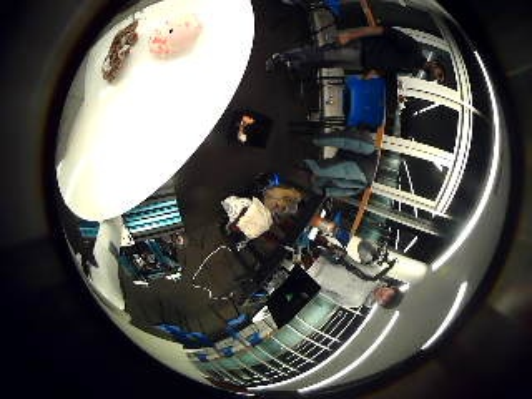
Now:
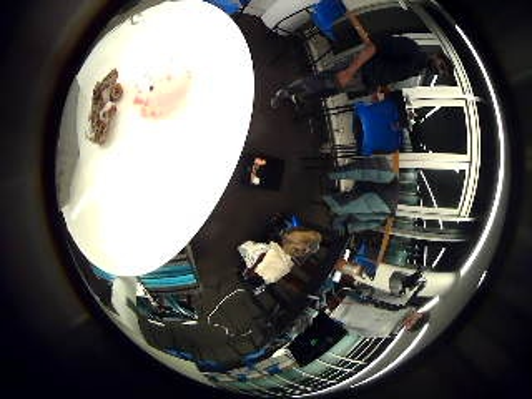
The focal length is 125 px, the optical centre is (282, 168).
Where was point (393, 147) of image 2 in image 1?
[377, 121]
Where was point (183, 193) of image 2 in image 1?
[182, 121]
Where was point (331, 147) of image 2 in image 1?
[320, 116]
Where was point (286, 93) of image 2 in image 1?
[282, 58]
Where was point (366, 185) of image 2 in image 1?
[347, 154]
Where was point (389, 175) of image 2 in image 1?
[370, 148]
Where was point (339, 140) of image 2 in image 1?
[329, 111]
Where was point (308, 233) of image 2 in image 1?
[287, 190]
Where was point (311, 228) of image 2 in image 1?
[291, 186]
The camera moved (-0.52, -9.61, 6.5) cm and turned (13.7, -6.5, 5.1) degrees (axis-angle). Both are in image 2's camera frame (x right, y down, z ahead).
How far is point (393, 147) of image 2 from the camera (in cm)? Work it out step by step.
Same point in image 1: (377, 121)
Lens distortion: too large to triangulate
Depth by eye: about 79.4 cm
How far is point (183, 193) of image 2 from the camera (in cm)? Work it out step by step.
Same point in image 1: (182, 121)
Lens distortion: too large to triangulate
Depth by eye: about 25.1 cm
